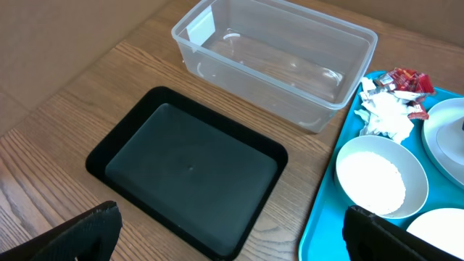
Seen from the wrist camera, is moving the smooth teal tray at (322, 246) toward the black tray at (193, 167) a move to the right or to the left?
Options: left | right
left
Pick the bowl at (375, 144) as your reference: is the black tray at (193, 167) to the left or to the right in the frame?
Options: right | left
left
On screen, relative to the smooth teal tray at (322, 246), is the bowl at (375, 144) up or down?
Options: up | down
up
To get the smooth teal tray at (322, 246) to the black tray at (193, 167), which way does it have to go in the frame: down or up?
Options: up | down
up
